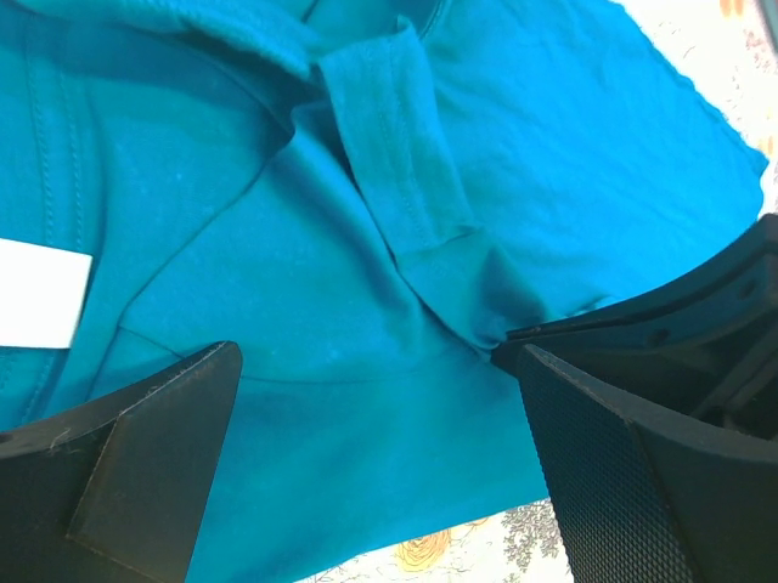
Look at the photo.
Verify: TCP axis passes within 1 cm of the teal t-shirt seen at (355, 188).
[A] No
[B] Yes
A
distance left right from fingers to the white label?
[A] right: 8.6 cm
[B] left: 8.6 cm
B
